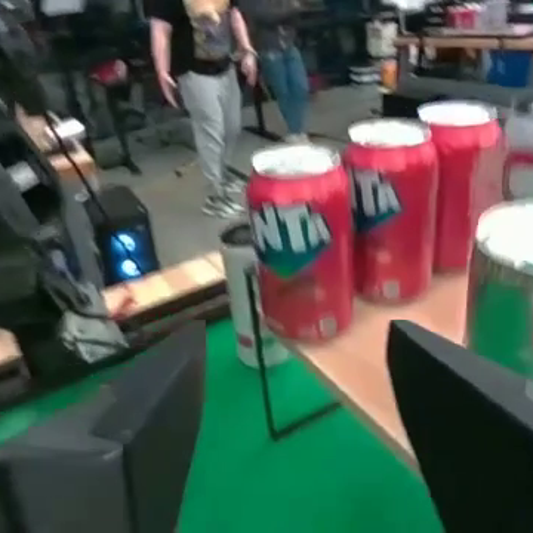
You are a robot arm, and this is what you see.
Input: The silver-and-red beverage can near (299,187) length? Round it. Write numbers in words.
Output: thirteen centimetres
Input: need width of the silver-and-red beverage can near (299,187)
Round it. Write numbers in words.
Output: six centimetres
